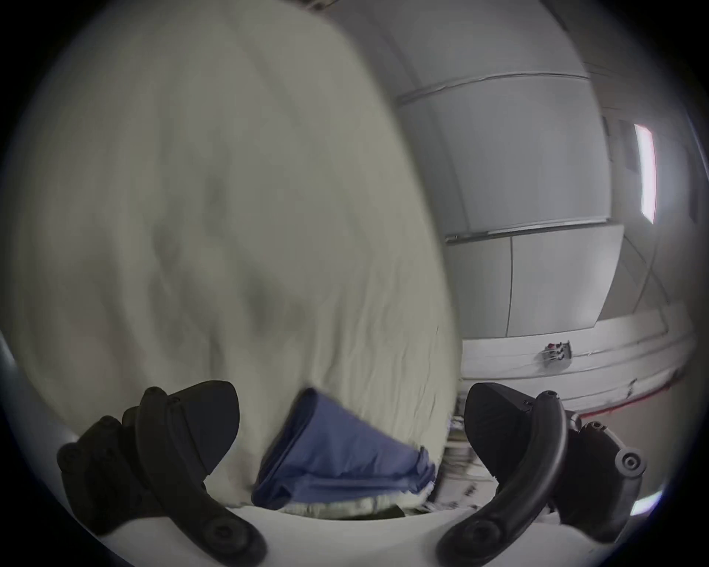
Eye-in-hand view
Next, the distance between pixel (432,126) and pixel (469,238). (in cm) ~78.9cm
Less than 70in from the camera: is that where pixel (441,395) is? yes
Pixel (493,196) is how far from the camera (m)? ~1.070m
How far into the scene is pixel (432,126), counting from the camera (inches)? ~37.6in
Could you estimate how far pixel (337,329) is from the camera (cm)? ~23.7cm
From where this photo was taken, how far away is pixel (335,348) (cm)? ~23.0cm
